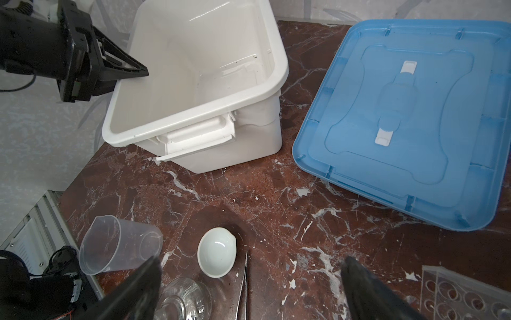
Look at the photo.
Suppose a robot must pull the blue lid, not push it, so it lines up with the image centre. Which side of the blue lid should the gripper hold, left or right? Format: JSON
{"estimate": "left"}
Suppose the blue lid and the flask switched positions. On which side of the blue lid would the flask then be, left or right? Format: JSON
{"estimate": "right"}
